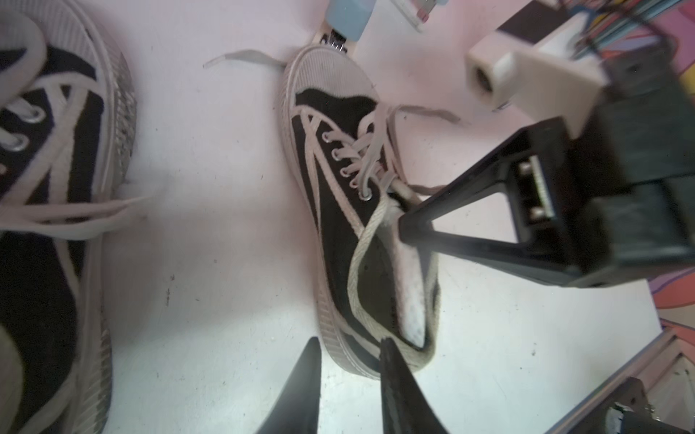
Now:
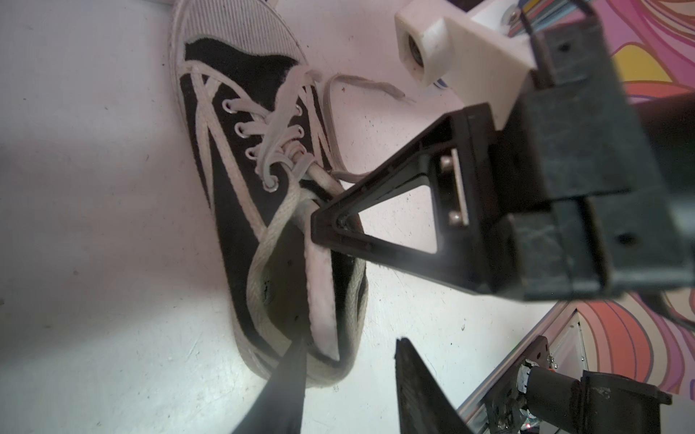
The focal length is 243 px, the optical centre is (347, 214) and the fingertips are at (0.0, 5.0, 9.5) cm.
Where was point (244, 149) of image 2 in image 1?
[339, 169]
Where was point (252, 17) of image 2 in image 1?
[340, 70]
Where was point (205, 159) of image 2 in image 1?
[312, 177]
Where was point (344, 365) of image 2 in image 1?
[427, 351]
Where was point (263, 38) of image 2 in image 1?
[348, 84]
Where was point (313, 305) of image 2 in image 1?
[404, 292]
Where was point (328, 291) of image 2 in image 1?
[417, 281]
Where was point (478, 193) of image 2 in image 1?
[559, 189]
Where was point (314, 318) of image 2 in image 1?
[405, 303]
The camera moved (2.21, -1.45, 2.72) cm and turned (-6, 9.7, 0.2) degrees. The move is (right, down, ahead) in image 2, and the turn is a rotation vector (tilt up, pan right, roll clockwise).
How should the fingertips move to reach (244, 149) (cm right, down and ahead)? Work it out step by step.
Same point in image 1: (339, 169)
Lens distortion: small
Corrected for the turn = (339, 169) rotated by (6, -9.7, -0.2) degrees = (296, 141)
Shift in x = 296 - 244 = 52 px
Pixels from centre = 296 - 347 = -51 px
Depth = (focal length * move right - pixels from centre * move ahead) / shift = (243 * 2.21 - (-51) * 2.72) / 52 = (537.03 - (-138.72)) / 52 = 675.75 / 52 = 13.0 cm
Right of the camera: about -5.5 cm
Down from the camera: about -3.2 cm
Offset = (right, down, depth) - fingertips = (-5.5, -3.2, 13.0) - (0.0, 5.0, 9.5) = (-5.5, -8.2, 3.5) cm
If I closed now, would that point be between the fingertips? no
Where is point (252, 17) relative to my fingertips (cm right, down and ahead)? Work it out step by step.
Same point in image 1: (340, 70)
Lens distortion: small
Corrected for the turn = (340, 70) rotated by (6, -9.7, -0.2) degrees = (296, 30)
Shift in x = 296 - 252 = 44 px
Pixels from centre = 296 - 347 = -51 px
Depth = (focal length * move right - pixels from centre * move ahead) / shift = (243 * 2.21 - (-51) * 2.72) / 44 = (537.03 - (-138.72)) / 44 = 675.75 / 44 = 15.4 cm
Right of the camera: about -6.0 cm
Down from the camera: about -11.7 cm
Offset = (right, down, depth) - fingertips = (-6.0, -11.7, 15.4) - (0.0, 5.0, 9.5) = (-6.0, -16.7, 5.9) cm
If I closed now, would that point be between the fingertips? no
